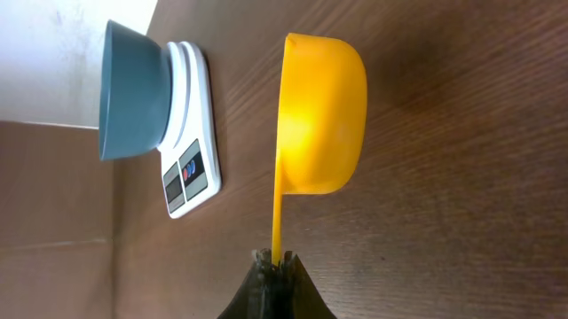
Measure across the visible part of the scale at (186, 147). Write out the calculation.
Physical span ≈ 20.2 cm
Edge pixels: (173, 43), (194, 206)
Span in the image = sqrt((194 - 173)^2 + (206 - 43)^2) = 164 px
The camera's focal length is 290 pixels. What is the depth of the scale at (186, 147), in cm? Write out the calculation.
Distance from the camera = focal length * physical span / span in the image = 290 * 20.2 / 164 = 35.7 cm
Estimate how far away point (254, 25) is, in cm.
27.2
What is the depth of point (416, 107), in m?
0.139
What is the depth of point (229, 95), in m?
0.305
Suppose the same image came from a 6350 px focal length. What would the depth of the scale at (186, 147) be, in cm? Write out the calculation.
Distance from the camera = focal length * physical span / span in the image = 6350 * 20.2 / 164 = 782.1 cm
